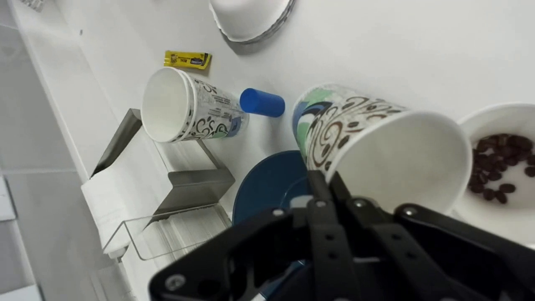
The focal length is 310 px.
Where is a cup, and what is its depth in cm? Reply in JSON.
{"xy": [190, 111], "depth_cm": 33.9}
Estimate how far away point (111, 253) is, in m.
0.449
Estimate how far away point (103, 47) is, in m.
0.694
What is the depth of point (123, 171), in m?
0.466
